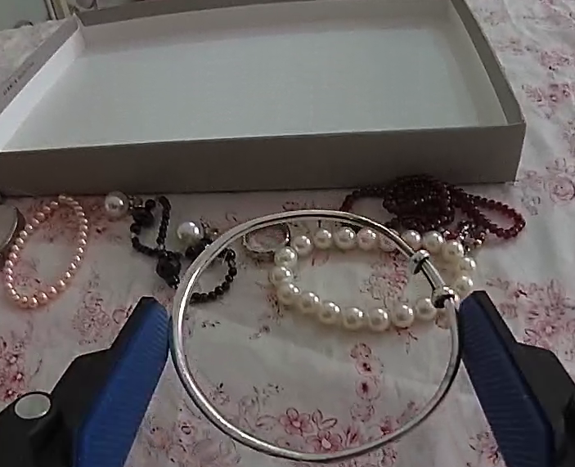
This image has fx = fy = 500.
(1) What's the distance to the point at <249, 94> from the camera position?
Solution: 31.0 centimeters
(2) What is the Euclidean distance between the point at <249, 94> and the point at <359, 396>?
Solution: 20.8 centimeters
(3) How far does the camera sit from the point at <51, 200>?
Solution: 26.7 centimeters
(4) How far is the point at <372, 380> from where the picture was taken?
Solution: 17.3 centimeters
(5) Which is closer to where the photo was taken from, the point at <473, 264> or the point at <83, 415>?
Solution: the point at <83, 415>
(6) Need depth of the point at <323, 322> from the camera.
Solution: 19.0 centimeters
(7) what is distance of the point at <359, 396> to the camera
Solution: 17.0 centimeters
